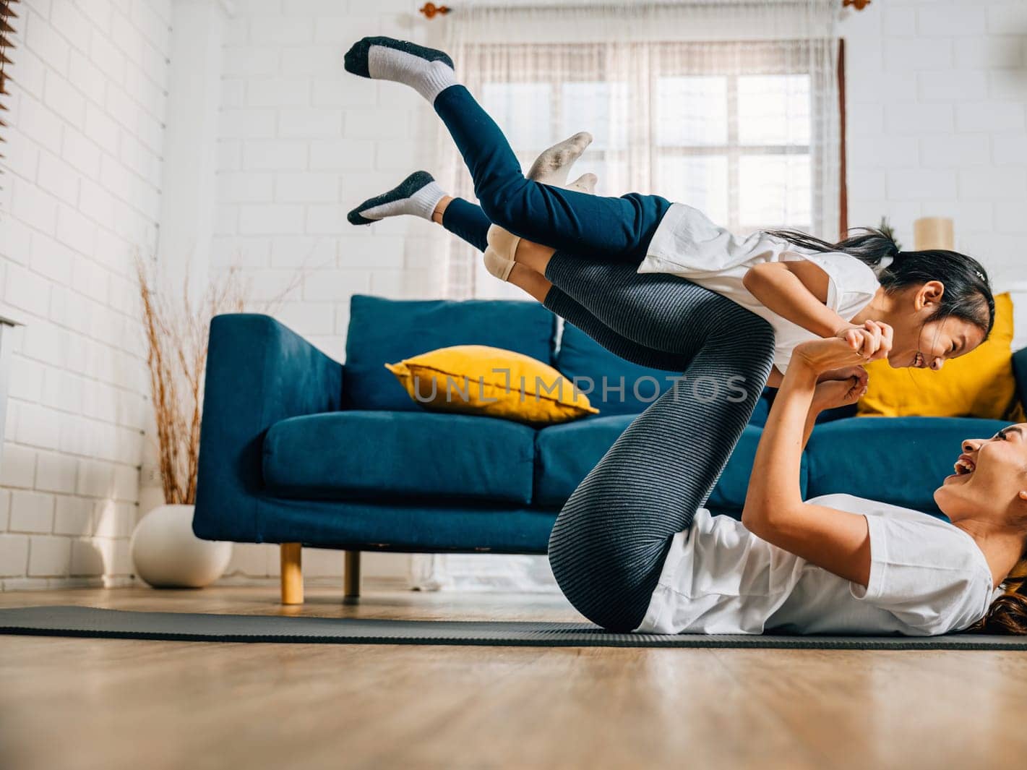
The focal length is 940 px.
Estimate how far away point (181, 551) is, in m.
3.223
